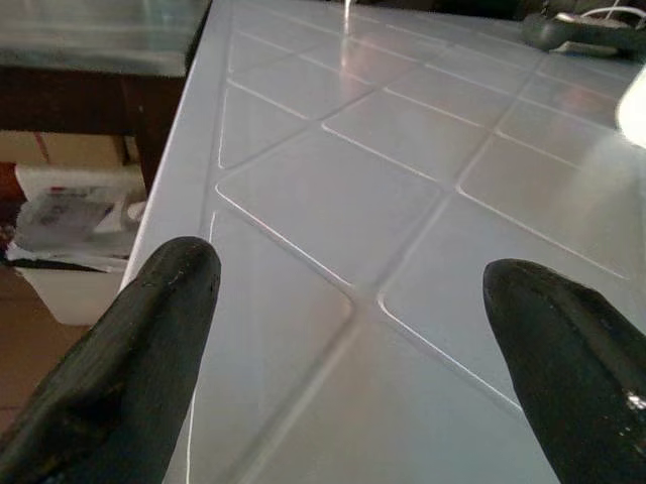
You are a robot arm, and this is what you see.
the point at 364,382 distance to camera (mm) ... 137
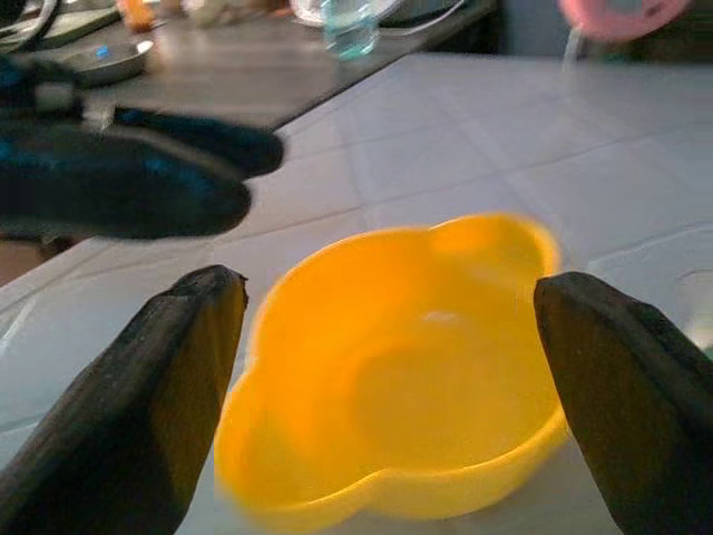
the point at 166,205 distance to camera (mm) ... 110
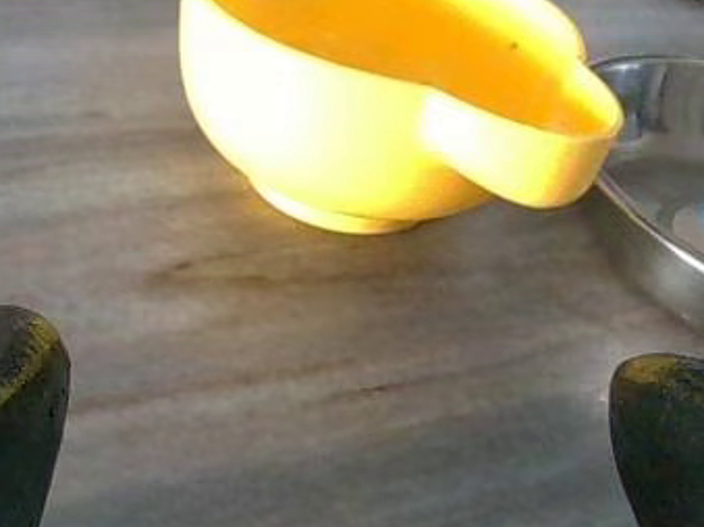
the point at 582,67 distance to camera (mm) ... 223
